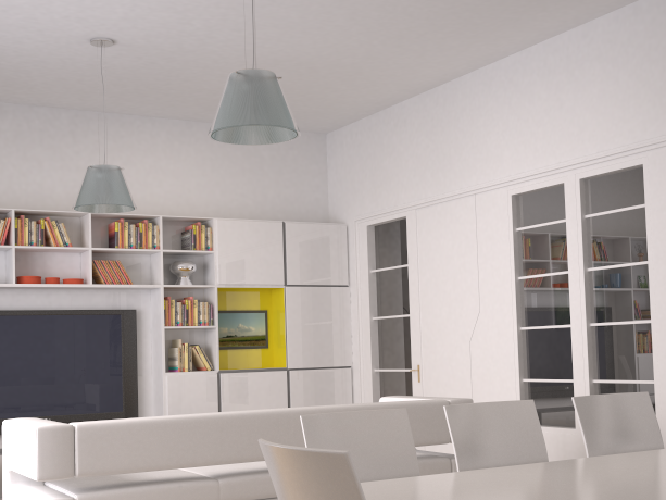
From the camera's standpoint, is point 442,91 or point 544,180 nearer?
point 544,180

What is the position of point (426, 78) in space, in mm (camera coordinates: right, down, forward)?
(811, -1482, 8450)

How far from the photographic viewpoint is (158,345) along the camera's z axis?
896 centimetres

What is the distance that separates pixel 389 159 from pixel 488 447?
5685 millimetres

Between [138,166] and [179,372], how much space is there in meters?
2.03

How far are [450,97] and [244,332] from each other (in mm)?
3070

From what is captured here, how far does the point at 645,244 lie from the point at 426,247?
8.25 ft

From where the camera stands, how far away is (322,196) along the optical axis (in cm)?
1033

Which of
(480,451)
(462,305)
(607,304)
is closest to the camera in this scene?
(480,451)

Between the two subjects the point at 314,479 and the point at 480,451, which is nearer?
the point at 314,479

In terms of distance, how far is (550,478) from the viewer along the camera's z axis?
3123 millimetres

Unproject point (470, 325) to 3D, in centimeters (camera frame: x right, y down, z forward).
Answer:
(118, 64, 819)

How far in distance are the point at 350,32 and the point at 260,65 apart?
1.04 metres

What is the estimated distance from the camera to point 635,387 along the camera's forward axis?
6.67 m

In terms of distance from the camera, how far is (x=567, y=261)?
7.28m

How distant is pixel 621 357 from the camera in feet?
22.2

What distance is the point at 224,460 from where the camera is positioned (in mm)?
4970

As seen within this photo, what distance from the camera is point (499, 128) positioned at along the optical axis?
7949mm

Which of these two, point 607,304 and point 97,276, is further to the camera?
point 97,276

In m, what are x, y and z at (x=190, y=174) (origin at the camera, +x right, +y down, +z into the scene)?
(-1.41, -0.75, 9.59)

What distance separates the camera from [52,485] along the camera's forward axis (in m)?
4.98

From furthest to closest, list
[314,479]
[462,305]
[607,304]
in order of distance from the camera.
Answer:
[462,305] → [607,304] → [314,479]

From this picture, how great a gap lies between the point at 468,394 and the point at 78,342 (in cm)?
352
